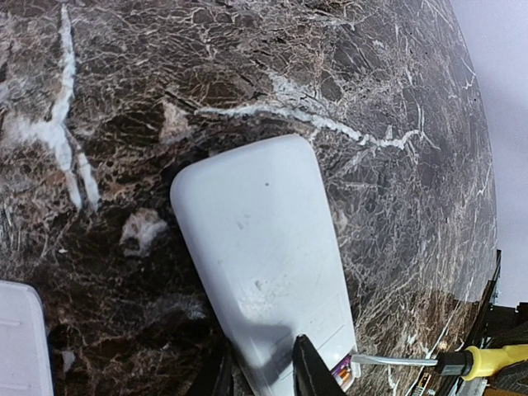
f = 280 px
In the wrist camera image, pointing straight at the yellow screwdriver requires the gripper to move down.
With the gripper as reference, the yellow screwdriver sits to the right.
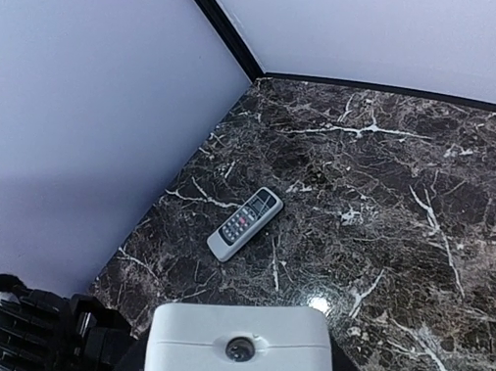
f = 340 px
With the gripper as reference, the long white remote control sits to the right.
